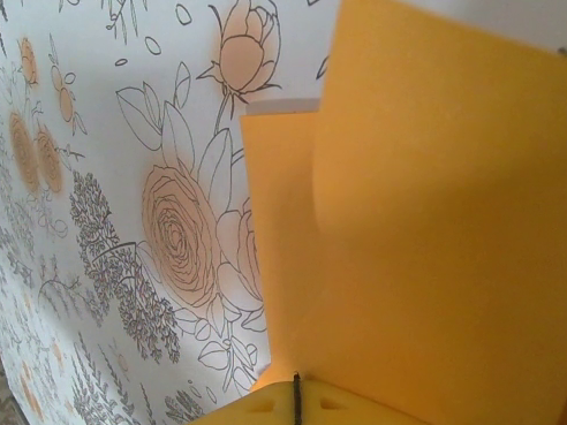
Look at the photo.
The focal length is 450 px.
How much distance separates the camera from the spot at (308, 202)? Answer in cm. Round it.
8 cm
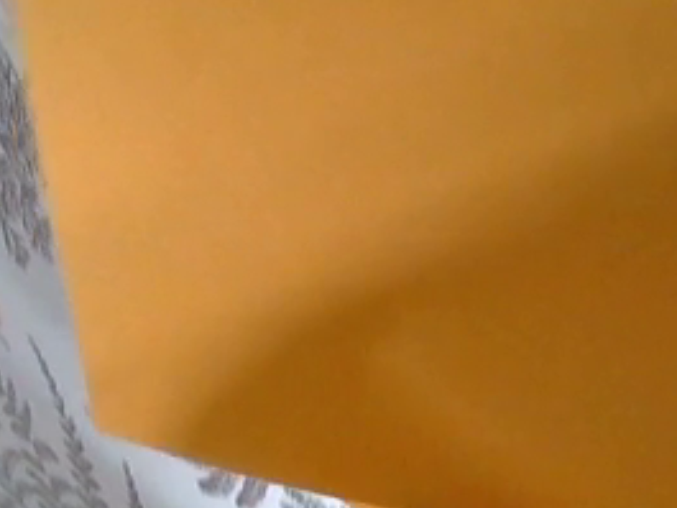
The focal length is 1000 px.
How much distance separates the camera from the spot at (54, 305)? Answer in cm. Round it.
15 cm
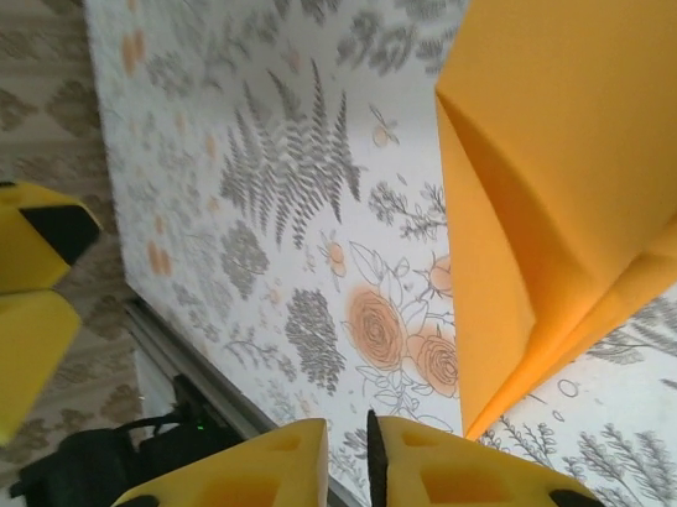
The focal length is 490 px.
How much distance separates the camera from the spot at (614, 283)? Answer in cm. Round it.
12 cm
